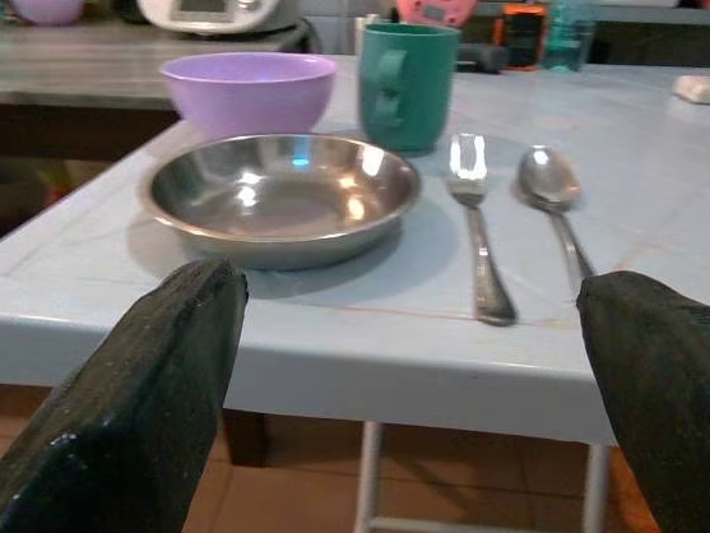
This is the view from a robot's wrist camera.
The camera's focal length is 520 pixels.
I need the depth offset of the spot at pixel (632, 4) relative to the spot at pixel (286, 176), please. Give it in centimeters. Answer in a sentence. Relative to the spot at pixel (286, 176), the spot at pixel (632, 4) is further back by 45 centimeters.
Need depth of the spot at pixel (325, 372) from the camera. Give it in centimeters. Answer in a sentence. The camera's distance to the spot at pixel (325, 372) comes out to 22 centimeters.
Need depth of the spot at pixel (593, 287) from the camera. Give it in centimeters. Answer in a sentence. The estimated depth of the spot at pixel (593, 287) from the camera is 10 centimeters.
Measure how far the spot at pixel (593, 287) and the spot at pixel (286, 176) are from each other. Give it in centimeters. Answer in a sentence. The straight-line distance between the spot at pixel (593, 287) and the spot at pixel (286, 176) is 29 centimeters.
